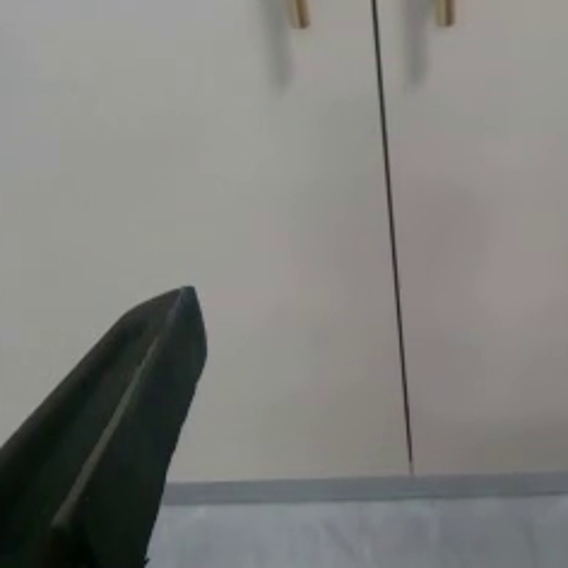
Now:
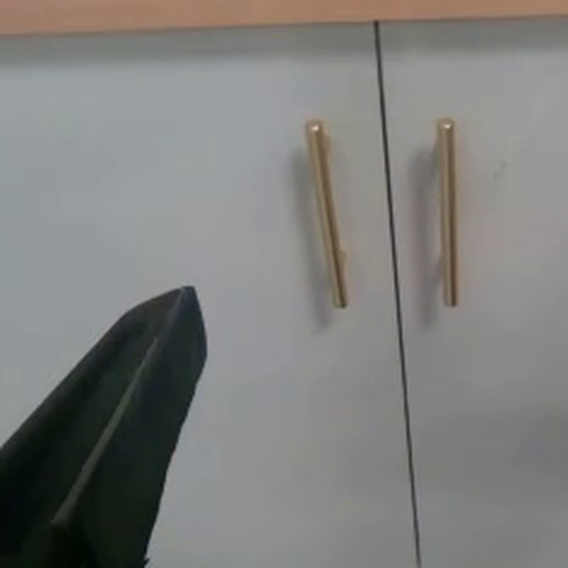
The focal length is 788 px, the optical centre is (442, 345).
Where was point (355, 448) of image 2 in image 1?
[328, 273]
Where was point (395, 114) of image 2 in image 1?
out of view
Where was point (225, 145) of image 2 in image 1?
out of view
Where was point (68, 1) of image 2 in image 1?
out of view
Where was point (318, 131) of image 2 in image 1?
out of view
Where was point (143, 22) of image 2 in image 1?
out of view
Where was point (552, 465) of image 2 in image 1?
out of view
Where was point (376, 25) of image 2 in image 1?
out of view
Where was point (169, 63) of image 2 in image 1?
out of view
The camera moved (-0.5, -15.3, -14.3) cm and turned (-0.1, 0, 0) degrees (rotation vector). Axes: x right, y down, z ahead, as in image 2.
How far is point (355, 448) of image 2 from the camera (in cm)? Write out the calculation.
Match in image 1: (328, 273)
Lens distortion: small
Corrected for the turn = (328, 273) rotated by (0.1, 0, 0) degrees = (328, 272)
Disparity in y = 272 - 448 = -176 px
Pixels from centre = 272 - 345 = -73 px
Depth = (focal length × move down - pixels from centre × move ahead) / disparity = (788 × (-15.3) - (-73) × (-14.3)) / (-176) = (-12056.4 - 1043.9) / (-176) = -13100.3 / (-176) = 74.4 cm
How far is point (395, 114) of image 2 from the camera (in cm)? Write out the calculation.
Match in image 1: out of view, so can't triangulate
Depth by eye ≈ 49.4 cm
